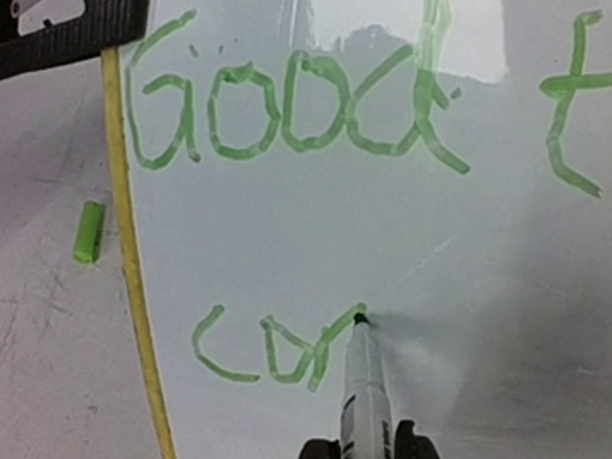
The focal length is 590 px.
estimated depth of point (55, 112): 43.8 centimetres
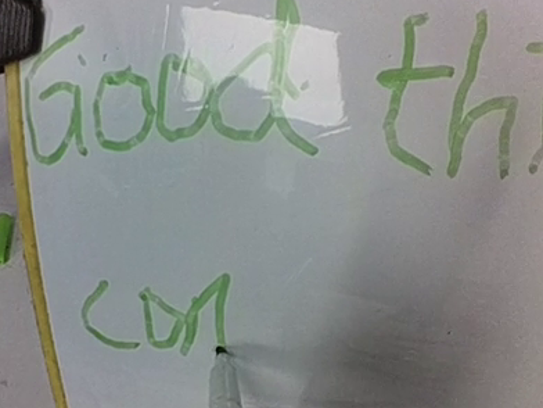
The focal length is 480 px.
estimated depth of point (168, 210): 13.5 centimetres
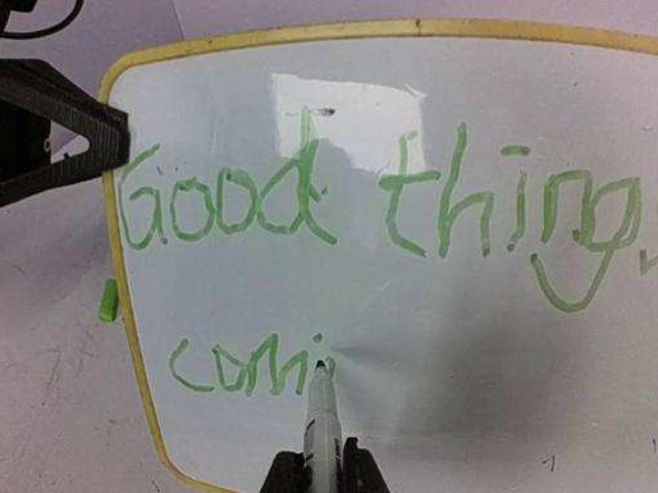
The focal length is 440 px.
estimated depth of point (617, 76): 10.6 centimetres
